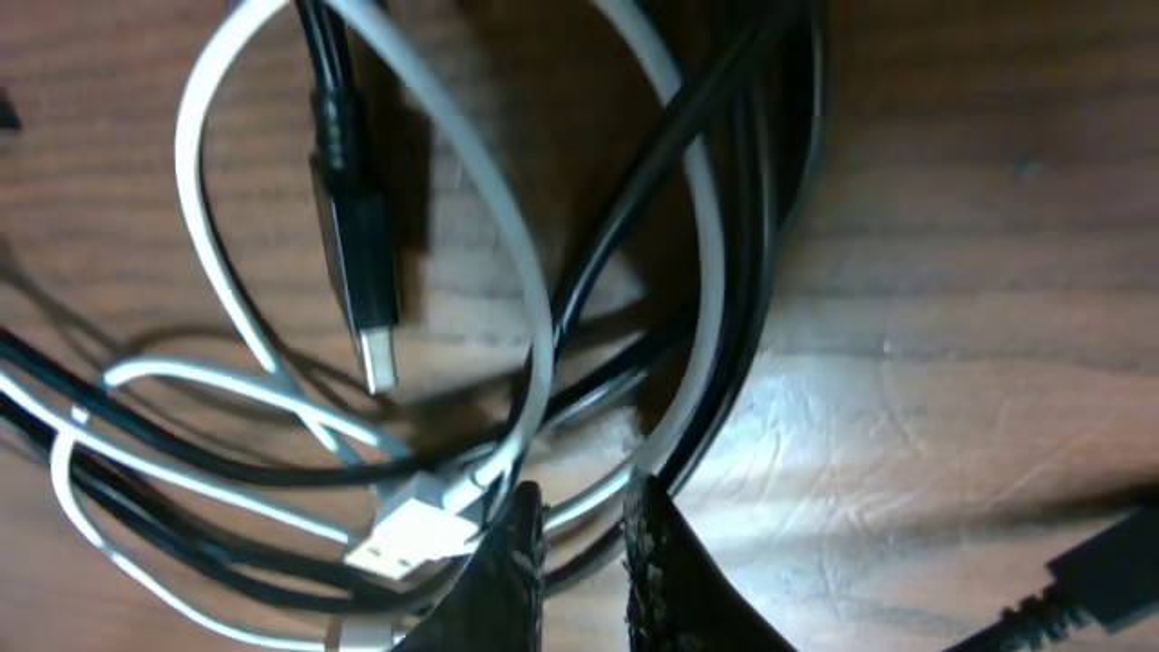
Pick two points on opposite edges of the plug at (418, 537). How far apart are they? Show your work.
Real size ≈ 1.5 cm
Opposite edges: (380, 510), (445, 557)
Apparent size = sqrt((445 - 380)^2 + (557 - 510)^2) = 80 px
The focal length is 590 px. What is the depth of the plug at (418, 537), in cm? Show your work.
Depth = focal length * real size / apparent size = 590 * 1.5 / 80 = 11.1 cm
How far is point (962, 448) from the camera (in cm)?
9.0
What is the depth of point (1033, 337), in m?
0.078
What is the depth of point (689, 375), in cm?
8.5
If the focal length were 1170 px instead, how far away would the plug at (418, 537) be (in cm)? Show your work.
Depth = focal length * real size / apparent size = 1170 * 1.5 / 80 = 21.9 cm
